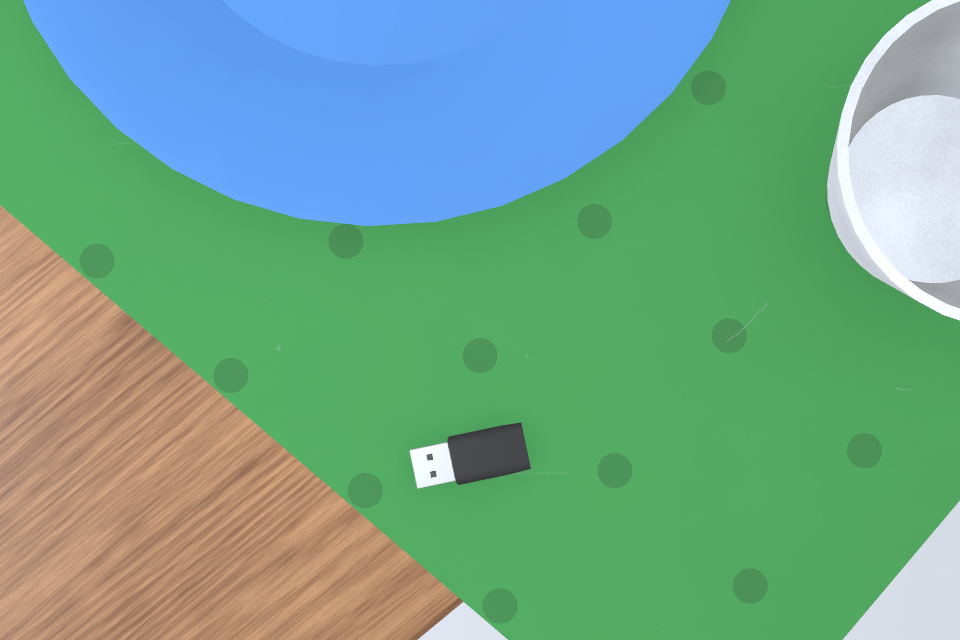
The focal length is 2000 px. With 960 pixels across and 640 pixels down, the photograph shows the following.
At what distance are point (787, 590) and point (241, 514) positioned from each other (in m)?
0.169

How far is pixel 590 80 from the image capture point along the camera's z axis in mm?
607

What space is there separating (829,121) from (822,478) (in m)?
0.110

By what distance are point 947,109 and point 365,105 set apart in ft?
0.586

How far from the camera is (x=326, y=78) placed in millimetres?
613

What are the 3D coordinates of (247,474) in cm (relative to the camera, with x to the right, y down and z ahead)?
(-7.1, 4.7, 61.6)

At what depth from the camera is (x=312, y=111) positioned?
609mm

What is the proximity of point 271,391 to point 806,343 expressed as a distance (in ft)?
0.542

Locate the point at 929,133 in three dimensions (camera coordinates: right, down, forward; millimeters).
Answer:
(138, -57, 615)

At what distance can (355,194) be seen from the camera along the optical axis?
604mm

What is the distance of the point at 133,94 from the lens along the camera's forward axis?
0.605 metres

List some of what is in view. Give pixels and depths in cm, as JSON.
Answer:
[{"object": "USB stick", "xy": [472, 456], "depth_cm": 60.8}]

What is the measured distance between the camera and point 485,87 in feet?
2.002

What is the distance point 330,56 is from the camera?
0.615 m

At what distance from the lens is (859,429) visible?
2.020 feet
